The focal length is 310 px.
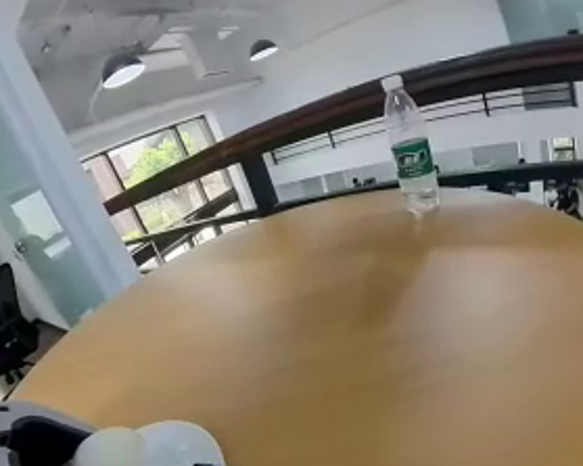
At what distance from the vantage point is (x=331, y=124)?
76.2cm

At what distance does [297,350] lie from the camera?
329mm

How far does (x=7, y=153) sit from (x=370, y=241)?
1.46 m

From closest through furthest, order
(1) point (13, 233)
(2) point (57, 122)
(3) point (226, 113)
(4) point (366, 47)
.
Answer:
(2) point (57, 122) < (1) point (13, 233) < (4) point (366, 47) < (3) point (226, 113)

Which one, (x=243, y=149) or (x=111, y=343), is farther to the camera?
(x=243, y=149)

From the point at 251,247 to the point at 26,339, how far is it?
6.865 ft

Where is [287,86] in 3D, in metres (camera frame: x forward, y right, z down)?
(6.349, 0.010, -2.904)

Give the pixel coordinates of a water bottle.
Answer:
(408,164)

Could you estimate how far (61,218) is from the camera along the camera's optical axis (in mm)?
1048

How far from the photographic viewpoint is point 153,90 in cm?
465.6

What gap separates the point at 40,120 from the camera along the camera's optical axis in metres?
1.01

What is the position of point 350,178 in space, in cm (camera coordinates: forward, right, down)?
(575.3, 101.9, -94.5)

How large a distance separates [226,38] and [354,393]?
207.06 inches

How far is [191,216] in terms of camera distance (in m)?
5.27

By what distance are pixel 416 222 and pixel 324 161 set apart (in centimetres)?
569.9

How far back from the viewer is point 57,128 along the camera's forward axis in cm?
107.1

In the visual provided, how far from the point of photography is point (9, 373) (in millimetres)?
1483

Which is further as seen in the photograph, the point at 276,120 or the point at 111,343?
the point at 276,120
